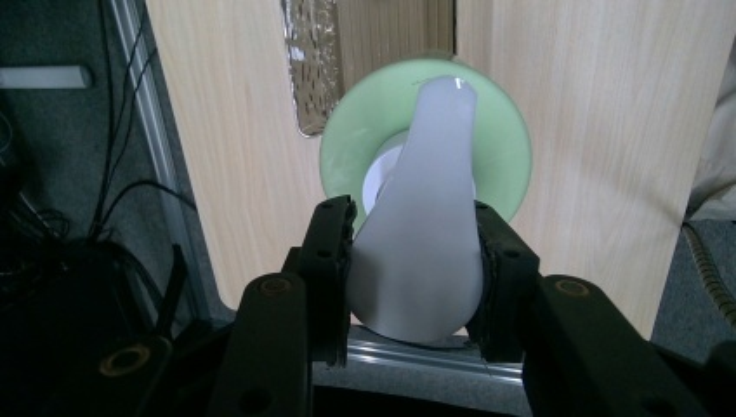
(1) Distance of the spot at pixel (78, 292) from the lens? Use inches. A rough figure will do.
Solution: 53
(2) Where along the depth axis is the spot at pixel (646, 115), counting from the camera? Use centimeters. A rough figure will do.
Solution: 37
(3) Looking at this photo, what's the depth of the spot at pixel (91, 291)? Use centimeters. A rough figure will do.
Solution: 139
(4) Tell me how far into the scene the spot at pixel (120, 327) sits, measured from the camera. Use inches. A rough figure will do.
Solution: 59
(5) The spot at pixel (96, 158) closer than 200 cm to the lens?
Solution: yep
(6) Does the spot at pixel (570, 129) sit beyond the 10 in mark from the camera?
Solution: yep
